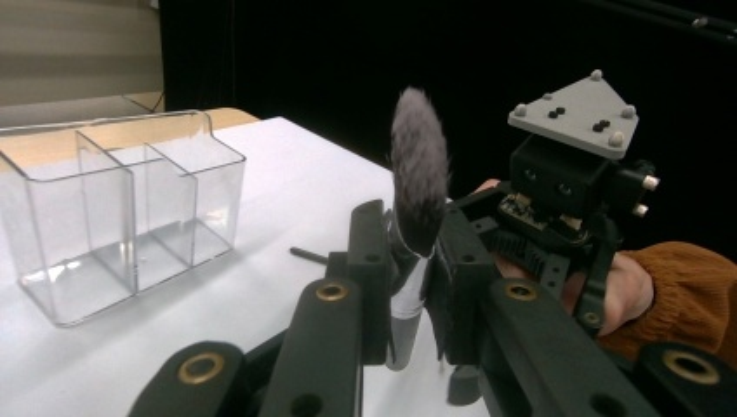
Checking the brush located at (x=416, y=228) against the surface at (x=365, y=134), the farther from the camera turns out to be the surface at (x=365, y=134).
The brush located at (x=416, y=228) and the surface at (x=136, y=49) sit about 163.2 cm from each other.
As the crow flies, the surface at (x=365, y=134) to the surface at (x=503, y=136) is 35.4 cm.
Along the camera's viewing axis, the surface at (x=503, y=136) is 85.4 cm out.
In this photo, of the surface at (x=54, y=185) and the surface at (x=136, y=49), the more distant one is the surface at (x=136, y=49).
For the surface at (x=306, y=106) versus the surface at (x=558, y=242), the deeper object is the surface at (x=306, y=106).
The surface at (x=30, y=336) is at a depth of 20.9 cm.
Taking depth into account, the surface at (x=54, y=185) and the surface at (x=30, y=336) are 9.9 cm apart.
